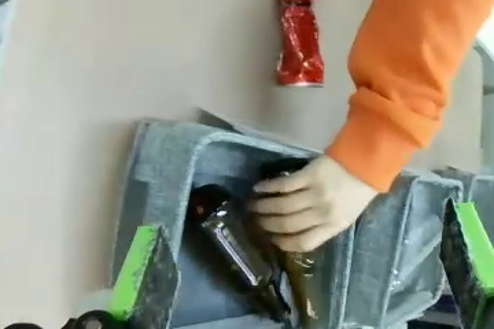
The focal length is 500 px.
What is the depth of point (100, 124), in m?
0.397
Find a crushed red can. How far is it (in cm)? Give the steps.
Location: (301, 66)
Endpoints: (281, 32), (317, 32)
Span in the image = 317 - 281 = 36 px
Real span ≈ 4.3 cm
Depth = focal length · real span / span in the image = 500 · 4.3 / 36 = 59.7 cm
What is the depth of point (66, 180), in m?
0.369
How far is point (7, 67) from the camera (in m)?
0.331
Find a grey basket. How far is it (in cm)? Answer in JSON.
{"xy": [408, 283], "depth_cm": 83.4}
